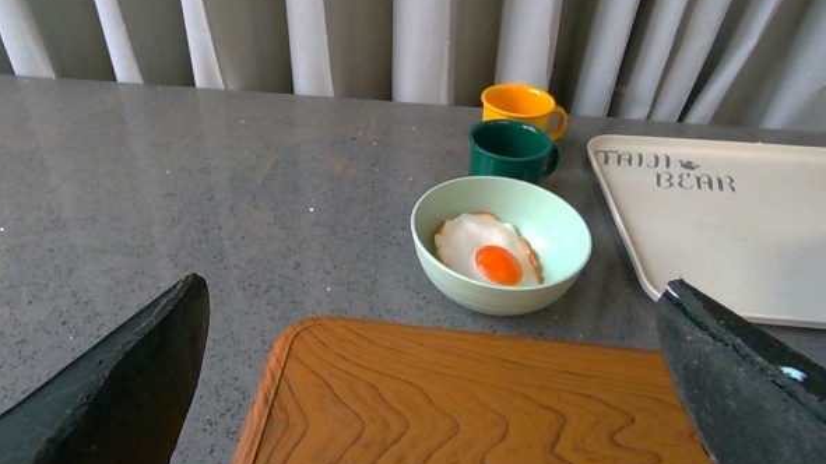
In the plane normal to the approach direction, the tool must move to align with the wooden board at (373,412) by 1.1 cm to the left and 20.8 cm down.
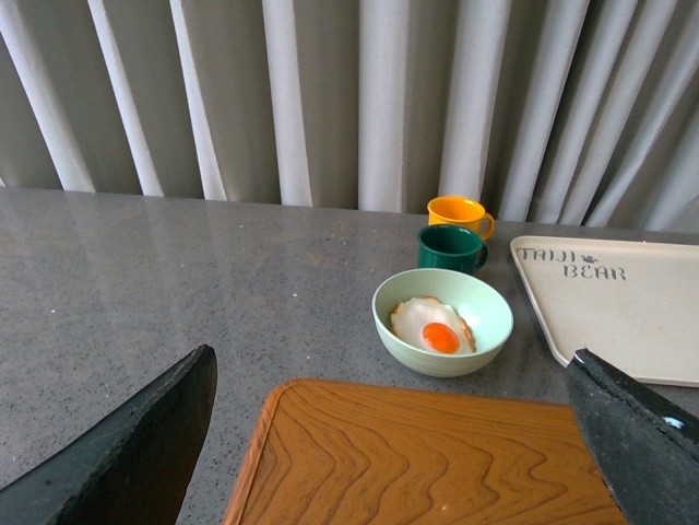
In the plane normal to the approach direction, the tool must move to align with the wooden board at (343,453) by 1.3 cm to the left and 20.9 cm down.
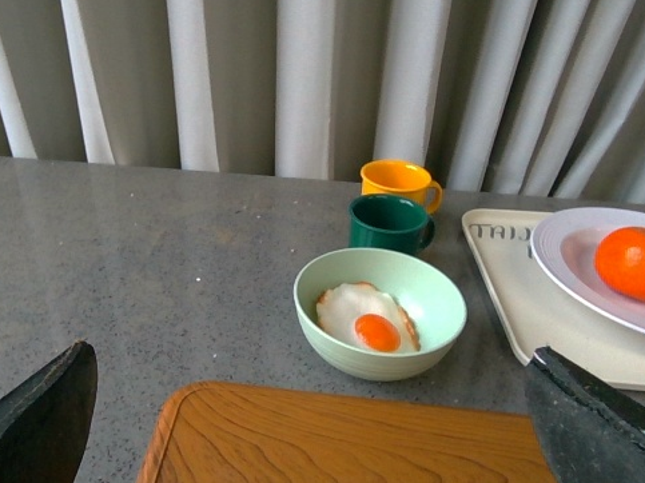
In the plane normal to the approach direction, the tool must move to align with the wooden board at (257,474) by 0.9 cm to the left and 20.9 cm down.
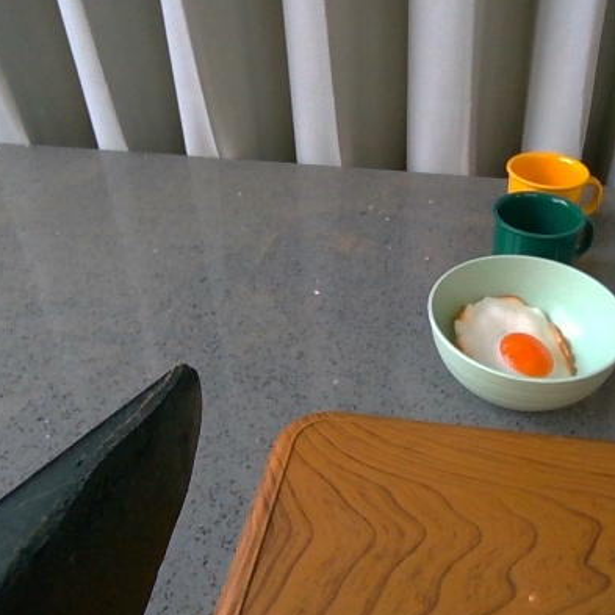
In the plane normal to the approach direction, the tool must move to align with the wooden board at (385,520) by 1.1 cm to the left and 20.8 cm down.
